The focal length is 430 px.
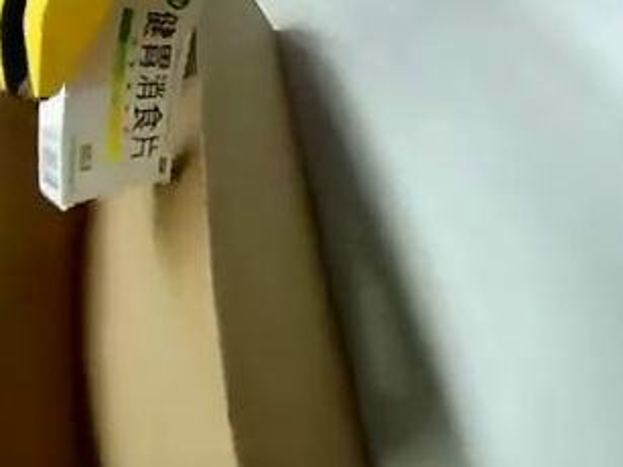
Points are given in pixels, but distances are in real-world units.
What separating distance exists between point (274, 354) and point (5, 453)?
0.496 feet

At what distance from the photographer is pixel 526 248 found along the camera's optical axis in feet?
0.466

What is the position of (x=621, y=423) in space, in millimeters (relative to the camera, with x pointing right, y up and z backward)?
(105, -56, -105)

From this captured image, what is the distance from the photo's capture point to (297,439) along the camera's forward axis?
0.274 ft

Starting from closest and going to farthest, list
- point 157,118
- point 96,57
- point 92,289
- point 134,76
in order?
1. point 96,57
2. point 134,76
3. point 157,118
4. point 92,289

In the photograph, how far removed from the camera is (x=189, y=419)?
16.0 centimetres

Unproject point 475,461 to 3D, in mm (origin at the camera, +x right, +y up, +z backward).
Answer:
(55, -73, -119)

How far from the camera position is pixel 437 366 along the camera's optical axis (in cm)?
13.7

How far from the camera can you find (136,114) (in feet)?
0.569

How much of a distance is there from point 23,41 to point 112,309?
14.1 cm

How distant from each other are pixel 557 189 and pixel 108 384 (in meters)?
0.219

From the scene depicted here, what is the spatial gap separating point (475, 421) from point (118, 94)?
0.604ft

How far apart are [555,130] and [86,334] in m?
0.248

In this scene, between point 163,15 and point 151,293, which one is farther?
point 151,293

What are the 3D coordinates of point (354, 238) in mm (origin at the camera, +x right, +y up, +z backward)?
(17, -2, -169)

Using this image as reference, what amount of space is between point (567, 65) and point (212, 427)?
227mm

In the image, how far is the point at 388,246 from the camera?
163mm

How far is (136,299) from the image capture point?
0.197 meters

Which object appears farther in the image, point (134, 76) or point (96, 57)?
point (134, 76)

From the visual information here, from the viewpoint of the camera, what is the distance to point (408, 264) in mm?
156

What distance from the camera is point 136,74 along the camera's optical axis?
163 millimetres

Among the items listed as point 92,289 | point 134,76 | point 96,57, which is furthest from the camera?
point 92,289
